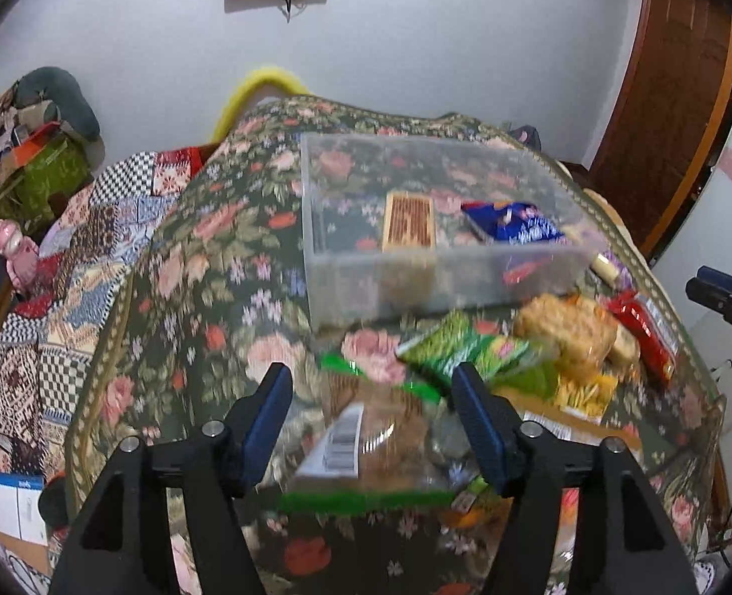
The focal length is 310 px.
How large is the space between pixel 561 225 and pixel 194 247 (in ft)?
1.194

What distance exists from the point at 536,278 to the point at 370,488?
0.658 ft

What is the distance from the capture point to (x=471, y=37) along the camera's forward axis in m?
0.998

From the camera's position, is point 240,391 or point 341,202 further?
point 341,202

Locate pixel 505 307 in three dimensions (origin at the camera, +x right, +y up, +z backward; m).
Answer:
(0.119, -0.009, -0.244)

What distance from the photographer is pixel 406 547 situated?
13.4cm

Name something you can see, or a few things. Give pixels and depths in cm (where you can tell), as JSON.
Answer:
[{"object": "tan wafer pack", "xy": [409, 221], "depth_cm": 21.1}, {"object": "clear-wrapped brown snack", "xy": [373, 431]}, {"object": "blue packet", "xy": [510, 221], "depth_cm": 25.0}, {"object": "clear plastic box", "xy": [423, 281]}, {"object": "floral bedspread", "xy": [213, 286], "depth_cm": 23.1}]

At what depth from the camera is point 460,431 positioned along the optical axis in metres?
0.176

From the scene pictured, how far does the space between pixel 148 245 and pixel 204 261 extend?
0.529 feet

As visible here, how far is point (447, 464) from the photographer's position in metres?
0.163

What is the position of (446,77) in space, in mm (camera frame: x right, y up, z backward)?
(382, 1062, -1173)

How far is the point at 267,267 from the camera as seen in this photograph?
9.72 inches

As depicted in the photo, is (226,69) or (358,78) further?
(358,78)

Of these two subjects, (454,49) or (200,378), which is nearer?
(200,378)

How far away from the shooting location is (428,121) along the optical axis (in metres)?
0.586

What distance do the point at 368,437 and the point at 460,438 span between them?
8.3 centimetres

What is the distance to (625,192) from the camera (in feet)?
4.546

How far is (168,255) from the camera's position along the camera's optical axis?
285 mm
